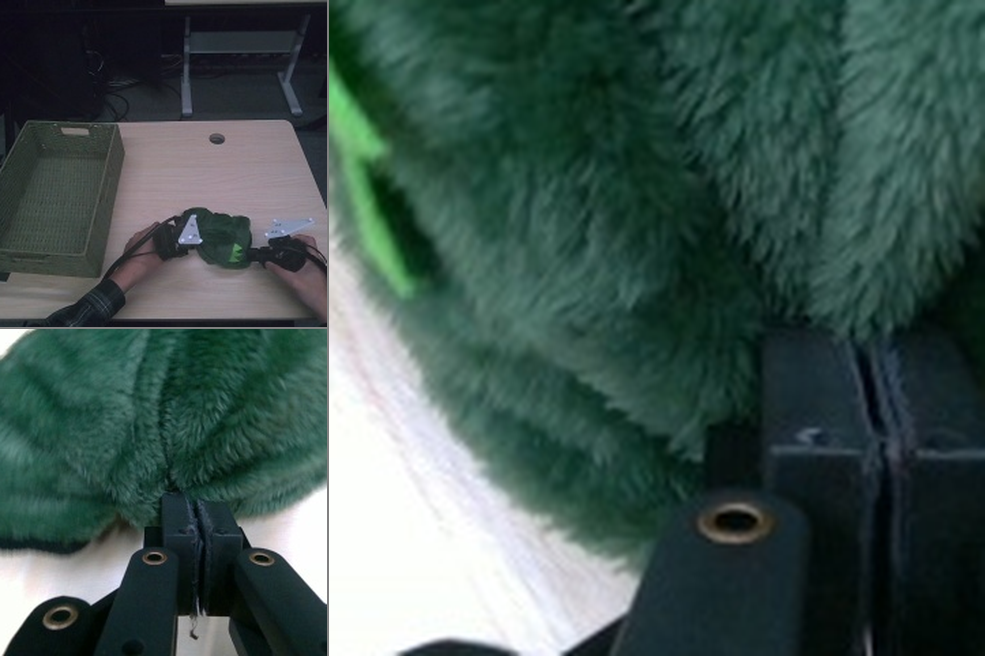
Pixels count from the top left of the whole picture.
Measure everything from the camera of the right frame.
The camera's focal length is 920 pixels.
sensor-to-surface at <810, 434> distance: 0.07 metres
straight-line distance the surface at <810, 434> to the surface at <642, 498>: 0.03 metres
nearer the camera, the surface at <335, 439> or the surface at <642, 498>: The surface at <642, 498>
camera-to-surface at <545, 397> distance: 0.09 metres
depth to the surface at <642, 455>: 0.09 metres
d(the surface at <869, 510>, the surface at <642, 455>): 0.03 metres
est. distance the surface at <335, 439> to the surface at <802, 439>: 0.08 metres
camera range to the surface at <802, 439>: 0.07 metres
